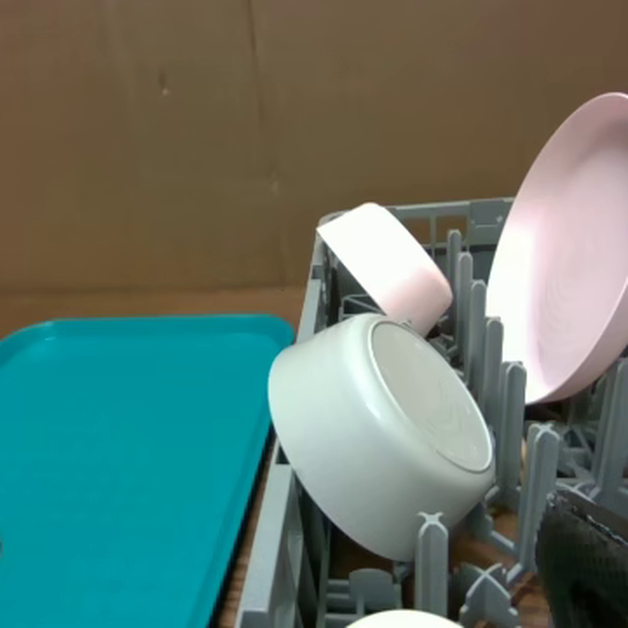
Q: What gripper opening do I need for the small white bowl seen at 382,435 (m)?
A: 0.097 m
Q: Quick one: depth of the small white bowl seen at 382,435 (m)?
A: 0.222 m
